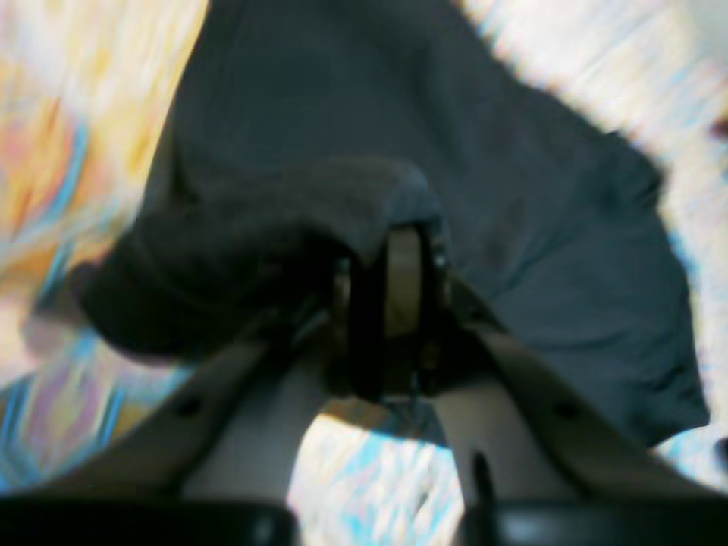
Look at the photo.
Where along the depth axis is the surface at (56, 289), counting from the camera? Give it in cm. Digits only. 16.8
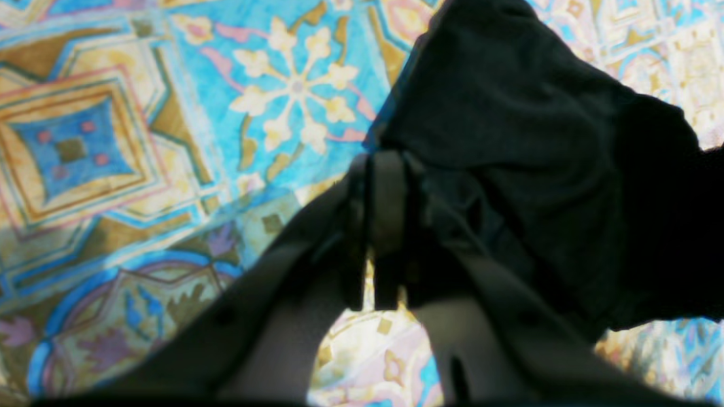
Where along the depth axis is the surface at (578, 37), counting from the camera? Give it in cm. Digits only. 24.6
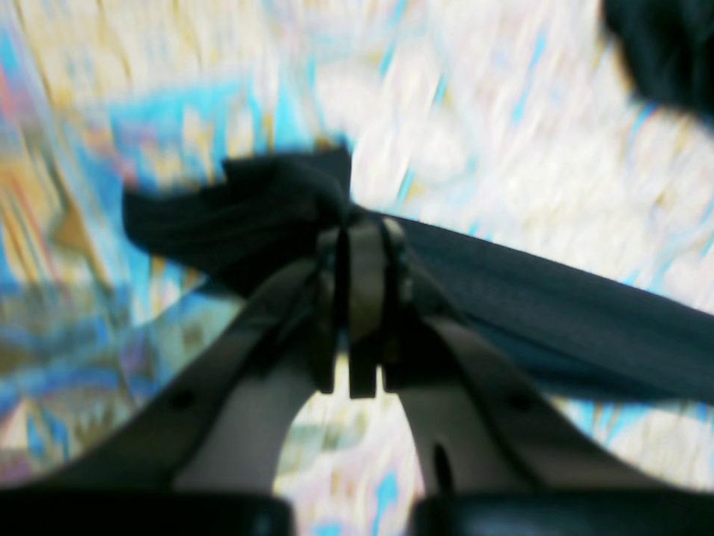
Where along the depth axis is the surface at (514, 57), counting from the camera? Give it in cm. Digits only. 22.1
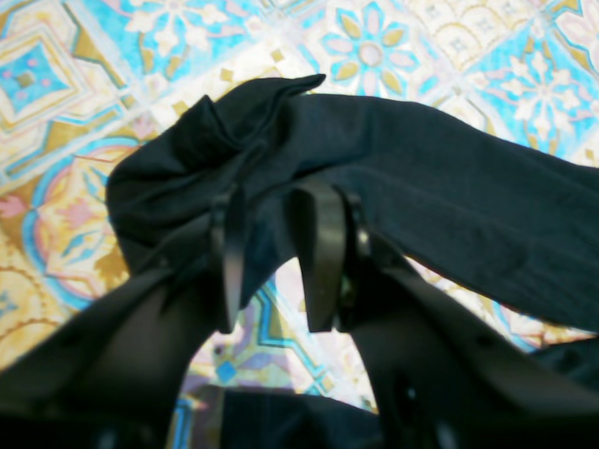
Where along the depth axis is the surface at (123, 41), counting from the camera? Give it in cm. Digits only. 18.7
